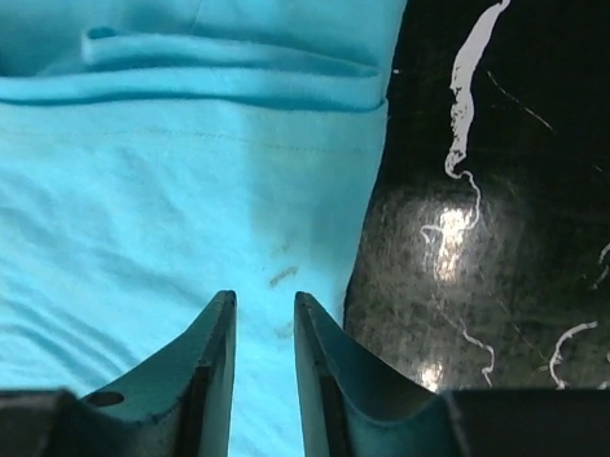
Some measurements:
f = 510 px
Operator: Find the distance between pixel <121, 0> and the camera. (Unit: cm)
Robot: 14.6
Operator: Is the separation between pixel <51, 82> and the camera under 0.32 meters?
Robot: Yes
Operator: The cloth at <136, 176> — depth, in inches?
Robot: 6.6
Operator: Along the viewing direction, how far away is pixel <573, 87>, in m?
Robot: 0.136
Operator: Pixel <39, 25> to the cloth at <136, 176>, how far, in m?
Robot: 0.057
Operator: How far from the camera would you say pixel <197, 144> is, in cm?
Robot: 15.4
